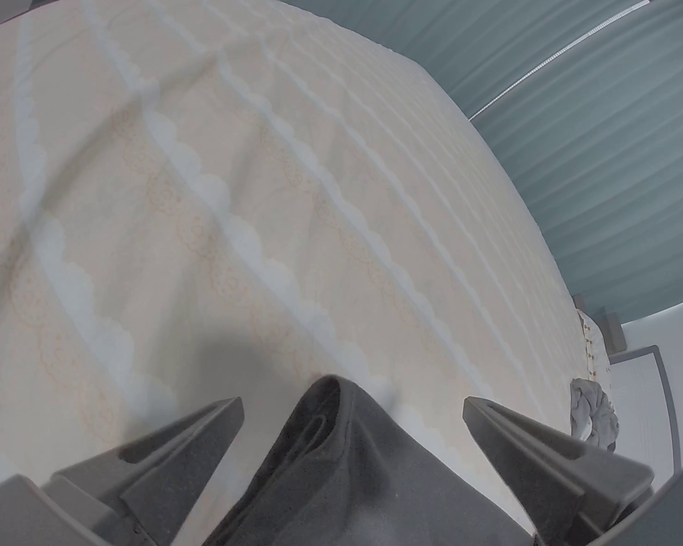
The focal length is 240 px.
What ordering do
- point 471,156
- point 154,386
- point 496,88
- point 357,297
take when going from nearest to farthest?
point 154,386
point 357,297
point 471,156
point 496,88

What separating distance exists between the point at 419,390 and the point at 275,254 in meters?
0.122

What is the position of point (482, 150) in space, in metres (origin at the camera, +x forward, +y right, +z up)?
(0.668, 0.457, 0.408)

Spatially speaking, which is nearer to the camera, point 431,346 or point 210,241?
point 210,241

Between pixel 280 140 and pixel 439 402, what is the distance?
0.215 m

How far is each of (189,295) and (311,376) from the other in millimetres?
66

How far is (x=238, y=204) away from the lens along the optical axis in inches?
4.67

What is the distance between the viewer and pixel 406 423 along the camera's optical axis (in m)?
0.127

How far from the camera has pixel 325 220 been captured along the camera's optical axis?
0.491 ft

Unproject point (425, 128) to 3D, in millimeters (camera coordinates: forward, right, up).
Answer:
(356, 138, 244)

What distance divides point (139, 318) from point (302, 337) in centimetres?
7.2

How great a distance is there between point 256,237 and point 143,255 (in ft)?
0.176

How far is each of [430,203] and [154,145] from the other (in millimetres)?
239

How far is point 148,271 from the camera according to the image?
0.084 metres

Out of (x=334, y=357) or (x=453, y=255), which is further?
(x=453, y=255)

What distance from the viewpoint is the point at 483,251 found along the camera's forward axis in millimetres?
286

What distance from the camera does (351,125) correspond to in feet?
0.705

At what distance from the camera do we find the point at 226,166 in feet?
0.400

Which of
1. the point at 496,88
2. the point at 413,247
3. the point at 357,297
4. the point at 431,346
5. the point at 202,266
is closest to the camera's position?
the point at 202,266

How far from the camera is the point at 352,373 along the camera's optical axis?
0.394ft

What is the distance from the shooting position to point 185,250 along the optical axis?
0.095 metres

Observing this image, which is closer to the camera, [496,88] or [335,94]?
[335,94]

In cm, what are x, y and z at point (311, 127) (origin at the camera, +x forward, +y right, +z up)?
(17.8, -2.5, 11.8)
